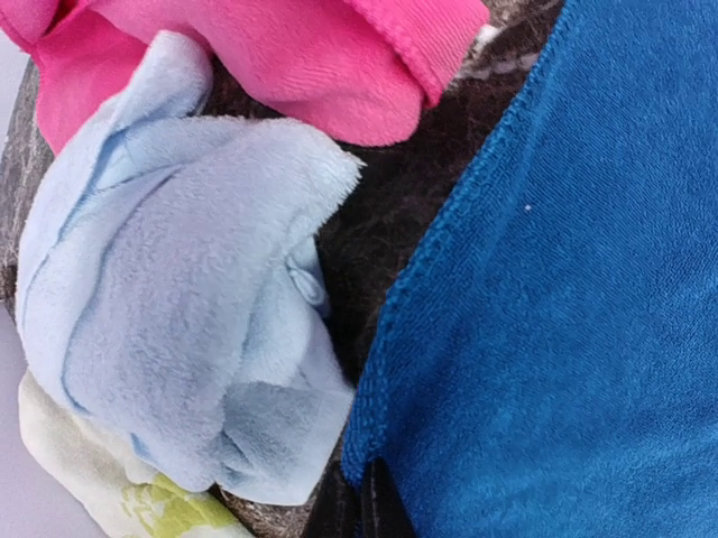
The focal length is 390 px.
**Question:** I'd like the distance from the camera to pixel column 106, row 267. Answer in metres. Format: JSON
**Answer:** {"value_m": 0.116}

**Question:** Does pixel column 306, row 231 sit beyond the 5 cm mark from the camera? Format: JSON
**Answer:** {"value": true}

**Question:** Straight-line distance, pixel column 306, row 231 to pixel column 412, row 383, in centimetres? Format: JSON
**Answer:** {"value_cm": 5.9}

